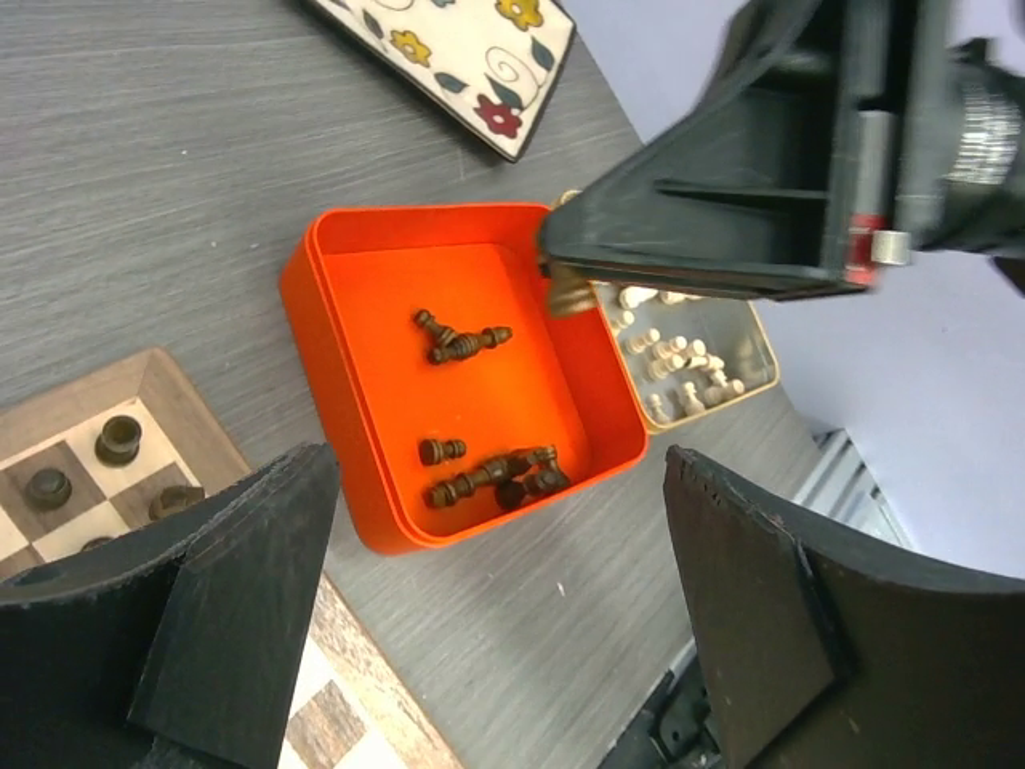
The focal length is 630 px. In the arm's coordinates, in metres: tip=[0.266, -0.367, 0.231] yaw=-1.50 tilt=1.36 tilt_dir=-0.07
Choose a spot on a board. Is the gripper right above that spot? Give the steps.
Board: pixel (354, 716)
Going straight down, the gripper lands at: (268, 576)
Error right in the picture ~ 0.043 m
Error up in the picture ~ -0.062 m
Picture right, in the arm's axes = (cos(yaw), sin(yaw)) = (cos(-1.50), sin(-1.50)) = (0.071, -0.997)
Picture up, in the arm's axes = (-sin(yaw), cos(yaw)) = (0.997, 0.071)
Move = error right * picture right + error up * picture up = 0.043 * (0.071, -0.997) + (-0.062) * (0.997, 0.071) = (-0.059, -0.047) m
Goal = tip + move = (0.266, -0.367) + (-0.059, -0.047) = (0.207, -0.414) m
Length of the move = sqrt((-0.059)**2 + (-0.047)**2) = 0.075 m
Lined up (within 0.02 m)? 0.075 >= 0.02, so no
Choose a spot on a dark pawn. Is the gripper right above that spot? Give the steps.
Dark pawn: pixel (48, 489)
Going straight down, the gripper lands at: (268, 576)
Error right in the picture ~ -0.096 m
Error up in the picture ~ 0.020 m
Picture right, in the arm's axes = (cos(yaw), sin(yaw)) = (cos(-1.50), sin(-1.50)) = (0.071, -0.997)
Picture up, in the arm's axes = (-sin(yaw), cos(yaw)) = (0.997, 0.071)
Move = error right * picture right + error up * picture up = -0.096 * (0.071, -0.997) + 0.020 * (0.997, 0.071) = (0.013, 0.097) m
Goal = tip + move = (0.266, -0.367) + (0.013, 0.097) = (0.279, -0.270) m
Length of the move = sqrt(0.013**2 + 0.097**2) = 0.098 m
Lined up (within 0.02 m)? 0.098 >= 0.02, so no
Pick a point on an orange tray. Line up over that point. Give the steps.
Orange tray: pixel (364, 268)
Going straight down, the gripper lands at: (268, 576)
Error right in the picture ~ 0.026 m
Error up in the picture ~ 0.188 m
Picture right, in the arm's axes = (cos(yaw), sin(yaw)) = (cos(-1.50), sin(-1.50)) = (0.071, -0.997)
Picture up, in the arm's axes = (-sin(yaw), cos(yaw)) = (0.997, 0.071)
Move = error right * picture right + error up * picture up = 0.026 * (0.071, -0.997) + 0.188 * (0.997, 0.071) = (0.189, -0.013) m
Goal = tip + move = (0.266, -0.367) + (0.189, -0.013) = (0.455, -0.380) m
Length of the move = sqrt(0.189**2 + (-0.013)**2) = 0.189 m
Lined up already (within 0.02 m)? 0.189 >= 0.02, so no
